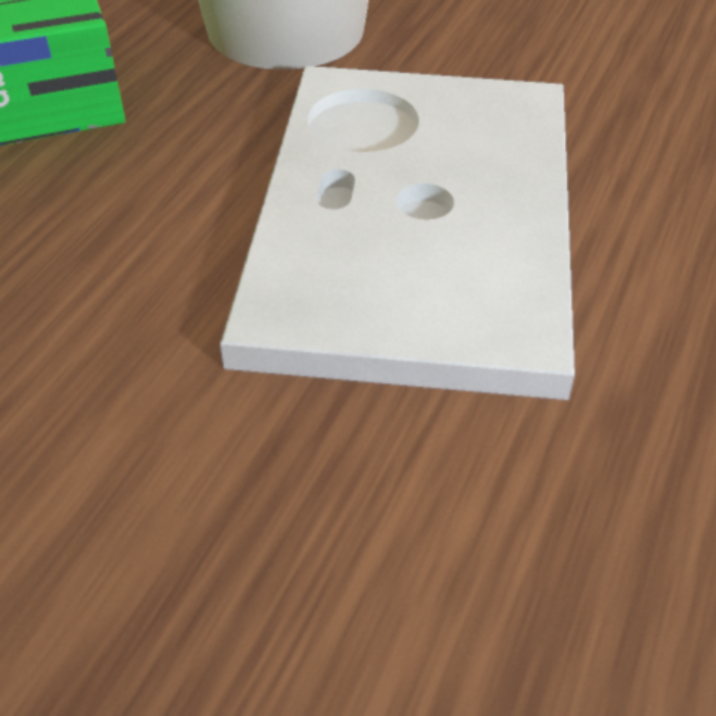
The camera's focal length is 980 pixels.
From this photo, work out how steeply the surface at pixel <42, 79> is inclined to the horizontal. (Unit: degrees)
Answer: 90°.
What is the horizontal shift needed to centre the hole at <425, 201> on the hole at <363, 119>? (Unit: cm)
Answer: 4 cm.
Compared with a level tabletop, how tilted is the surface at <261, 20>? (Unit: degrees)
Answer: 85°.
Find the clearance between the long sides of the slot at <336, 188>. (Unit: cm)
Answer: 1 cm.
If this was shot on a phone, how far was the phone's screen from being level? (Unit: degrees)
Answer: 43°.
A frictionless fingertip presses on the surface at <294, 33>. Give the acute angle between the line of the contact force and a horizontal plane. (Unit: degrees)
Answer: 6°.
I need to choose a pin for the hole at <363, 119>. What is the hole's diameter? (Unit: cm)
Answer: 3 cm.
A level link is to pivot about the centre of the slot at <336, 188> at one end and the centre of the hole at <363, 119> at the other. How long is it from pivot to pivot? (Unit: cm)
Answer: 4 cm.
